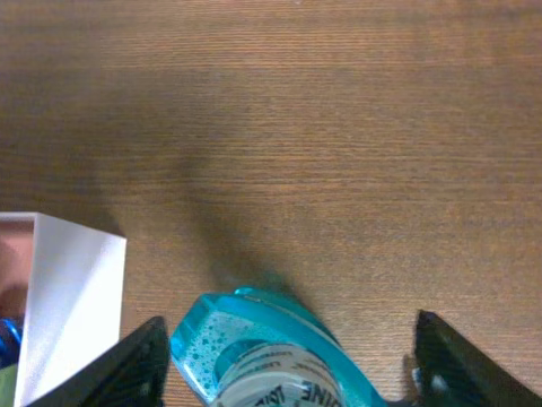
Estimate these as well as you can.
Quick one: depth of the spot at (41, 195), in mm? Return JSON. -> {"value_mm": 262}
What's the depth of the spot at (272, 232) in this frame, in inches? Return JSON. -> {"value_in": 9.9}
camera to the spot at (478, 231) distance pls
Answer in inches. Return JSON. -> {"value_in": 9.7}
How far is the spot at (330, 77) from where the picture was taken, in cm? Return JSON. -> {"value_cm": 27.6}
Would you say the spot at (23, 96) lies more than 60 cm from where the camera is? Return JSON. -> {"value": false}
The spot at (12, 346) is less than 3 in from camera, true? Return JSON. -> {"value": false}
